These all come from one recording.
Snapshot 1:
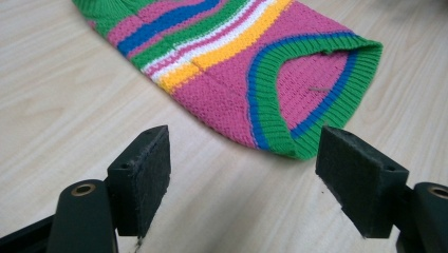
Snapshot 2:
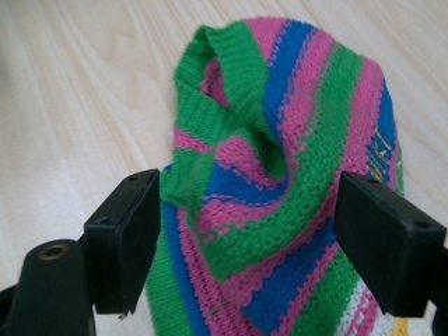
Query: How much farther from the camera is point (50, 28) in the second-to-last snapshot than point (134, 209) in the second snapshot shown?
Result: 114 mm.
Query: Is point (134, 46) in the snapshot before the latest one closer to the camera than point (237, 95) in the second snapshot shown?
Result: No.
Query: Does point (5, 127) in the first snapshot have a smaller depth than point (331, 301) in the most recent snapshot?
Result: No.
